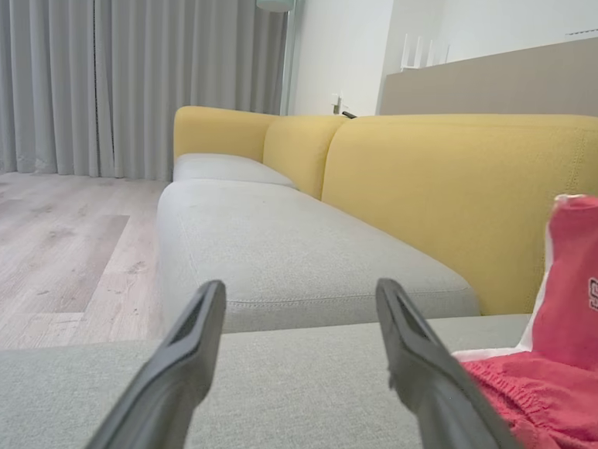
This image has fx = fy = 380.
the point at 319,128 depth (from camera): 5.9 ft.
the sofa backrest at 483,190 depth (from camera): 2.7 ft.
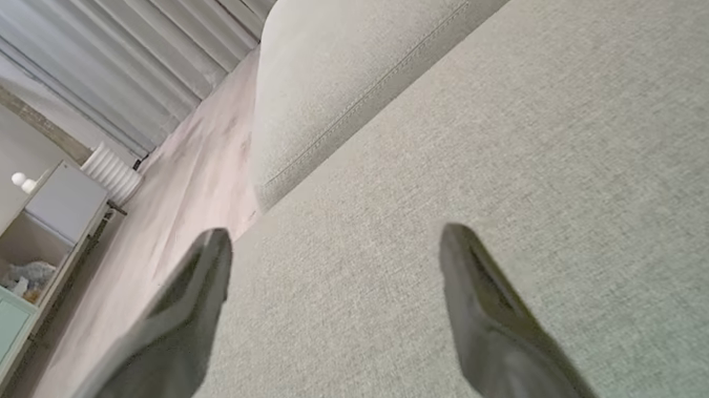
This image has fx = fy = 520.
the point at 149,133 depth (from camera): 13.0 ft.
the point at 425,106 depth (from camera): 1.2 ft.
